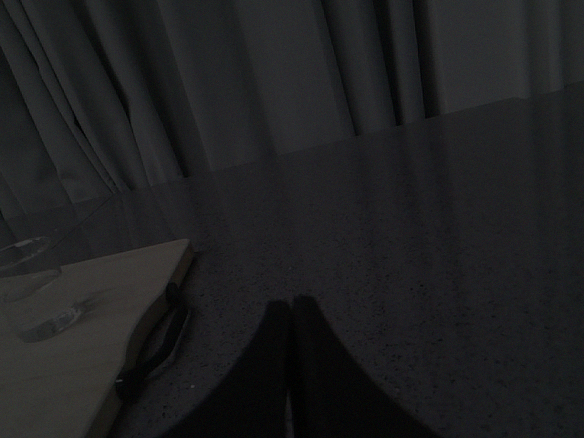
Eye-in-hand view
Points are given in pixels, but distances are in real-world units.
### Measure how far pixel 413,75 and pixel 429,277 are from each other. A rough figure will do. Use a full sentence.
The direct distance between pixel 413,75 and pixel 429,277 works out to 0.50 metres.

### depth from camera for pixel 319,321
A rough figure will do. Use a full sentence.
The camera sees pixel 319,321 at a depth of 0.10 metres.

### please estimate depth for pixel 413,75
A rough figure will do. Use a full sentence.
From where the picture was taken, pixel 413,75 is about 0.71 metres away.

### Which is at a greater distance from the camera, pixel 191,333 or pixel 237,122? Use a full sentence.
Comparing how far pixel 191,333 and pixel 237,122 are from the camera, the farther is pixel 237,122.

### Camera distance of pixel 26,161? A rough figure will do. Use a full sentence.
The z-distance from the camera to pixel 26,161 is 0.74 metres.

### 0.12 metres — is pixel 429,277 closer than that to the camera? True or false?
False.

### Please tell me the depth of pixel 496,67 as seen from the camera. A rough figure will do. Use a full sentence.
The distance between the lens and pixel 496,67 is 0.70 metres.

